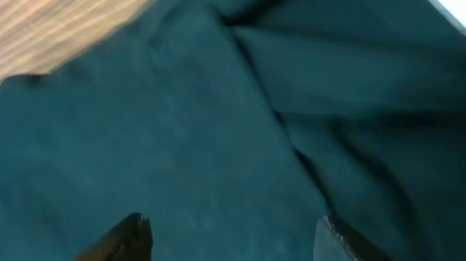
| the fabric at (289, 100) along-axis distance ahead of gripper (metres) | 0.082 |
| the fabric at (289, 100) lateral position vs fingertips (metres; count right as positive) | +0.026 |
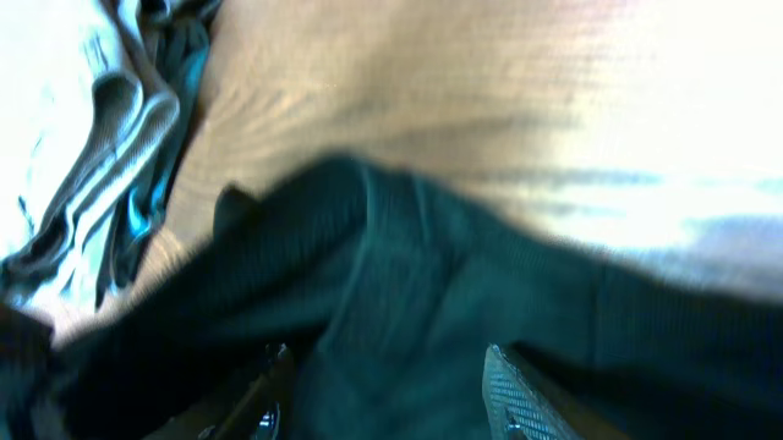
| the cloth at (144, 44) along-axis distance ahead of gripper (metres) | 0.257 |
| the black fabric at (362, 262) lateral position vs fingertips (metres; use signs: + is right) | -0.011 |
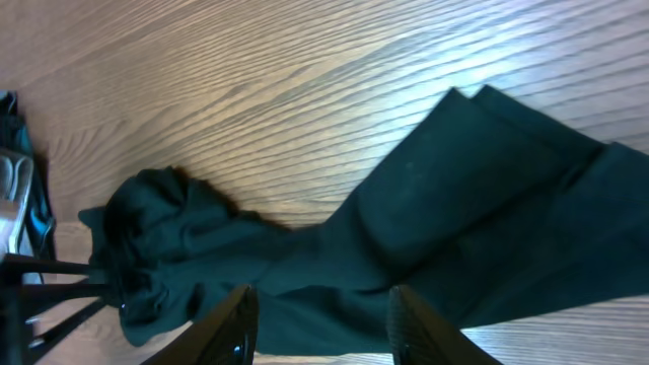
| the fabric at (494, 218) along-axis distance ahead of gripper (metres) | 0.132 |
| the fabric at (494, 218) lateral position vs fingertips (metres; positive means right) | +0.123 |
